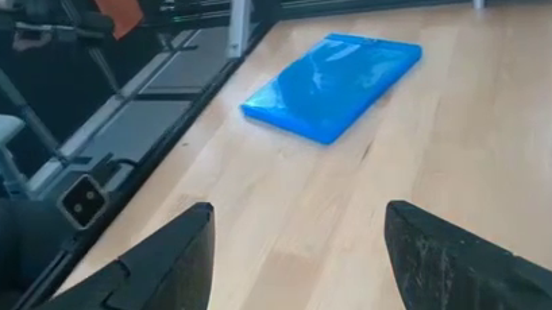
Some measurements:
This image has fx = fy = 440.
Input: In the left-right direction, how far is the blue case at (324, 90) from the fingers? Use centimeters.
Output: Probably 6.2cm right.
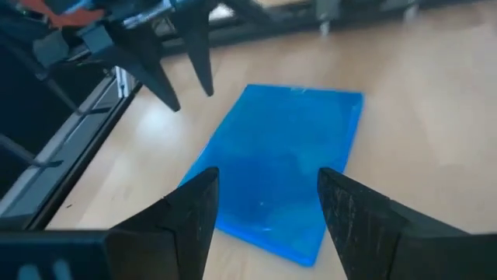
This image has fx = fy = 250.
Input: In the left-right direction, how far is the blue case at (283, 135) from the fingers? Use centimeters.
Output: Probably 2.5cm right.
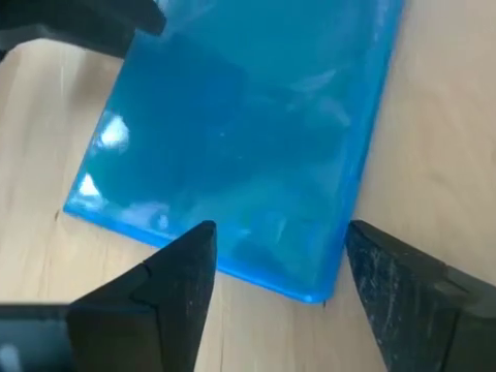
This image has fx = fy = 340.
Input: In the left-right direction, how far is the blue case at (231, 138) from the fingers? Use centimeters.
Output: Probably 1.7cm left.
